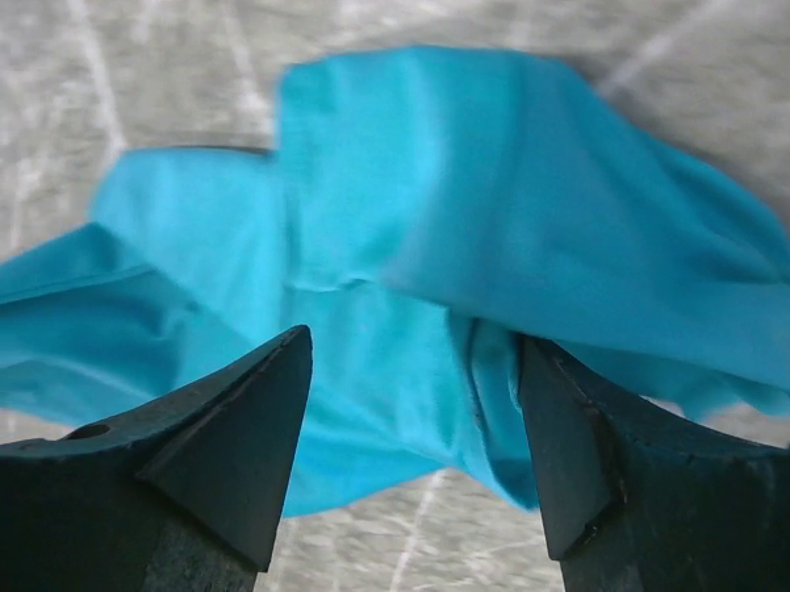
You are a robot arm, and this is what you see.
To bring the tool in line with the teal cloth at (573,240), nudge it right.
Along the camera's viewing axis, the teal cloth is 5.4 inches out.
